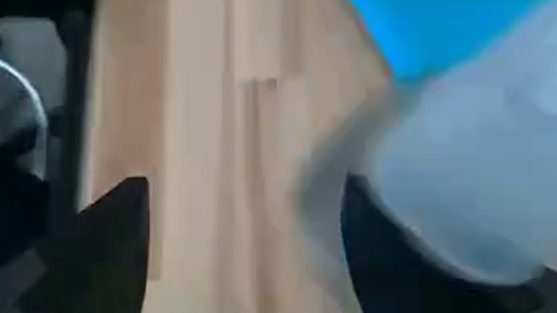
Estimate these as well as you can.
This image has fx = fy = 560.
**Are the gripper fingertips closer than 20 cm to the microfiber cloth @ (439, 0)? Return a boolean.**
False

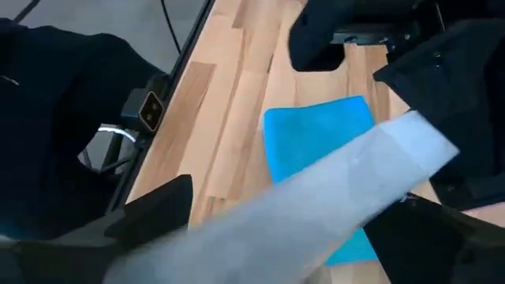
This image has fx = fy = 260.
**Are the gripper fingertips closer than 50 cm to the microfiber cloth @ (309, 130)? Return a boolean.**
True

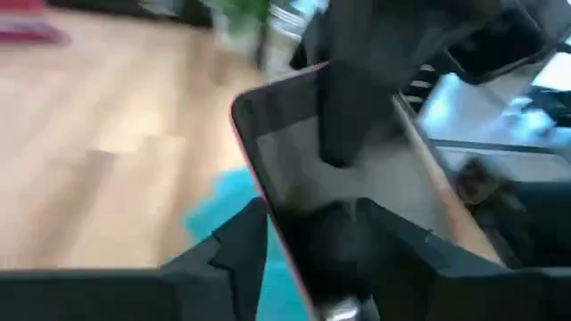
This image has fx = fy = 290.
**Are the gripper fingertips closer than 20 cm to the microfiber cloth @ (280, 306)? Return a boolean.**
True

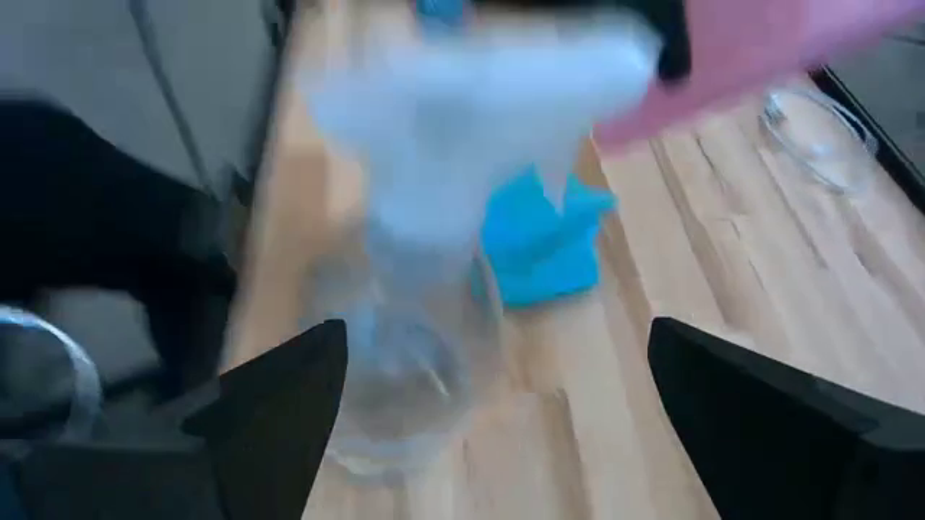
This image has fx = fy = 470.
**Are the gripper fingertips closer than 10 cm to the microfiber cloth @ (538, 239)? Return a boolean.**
False

